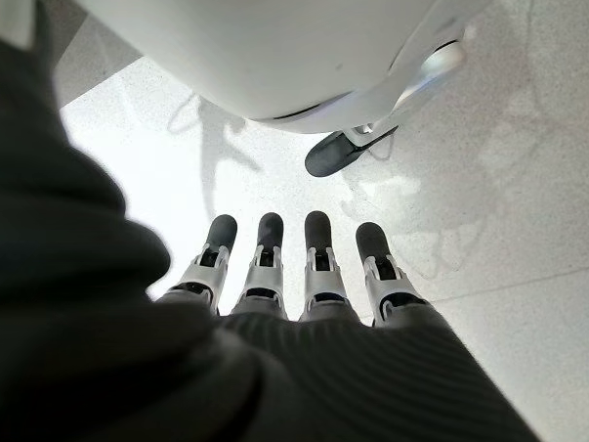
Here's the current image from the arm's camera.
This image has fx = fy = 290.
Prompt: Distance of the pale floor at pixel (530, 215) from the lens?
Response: It's roughly 51.8 cm from the lens.

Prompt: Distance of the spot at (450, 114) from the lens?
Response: It's roughly 51.3 cm from the lens.

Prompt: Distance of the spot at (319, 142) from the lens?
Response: It's roughly 56.8 cm from the lens.

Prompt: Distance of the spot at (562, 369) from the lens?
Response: It's roughly 55.7 cm from the lens.

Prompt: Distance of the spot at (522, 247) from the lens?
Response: It's roughly 53.4 cm from the lens.

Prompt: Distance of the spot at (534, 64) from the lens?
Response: It's roughly 46.0 cm from the lens.

